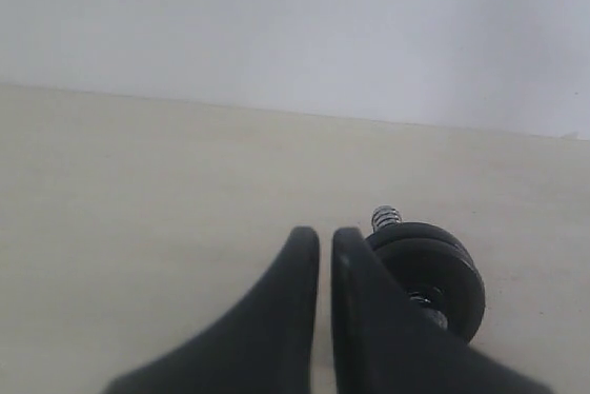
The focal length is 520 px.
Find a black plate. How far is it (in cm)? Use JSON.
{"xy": [418, 229], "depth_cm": 29.9}
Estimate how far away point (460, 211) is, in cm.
48.2
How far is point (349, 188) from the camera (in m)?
0.506
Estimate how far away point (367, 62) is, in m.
0.629
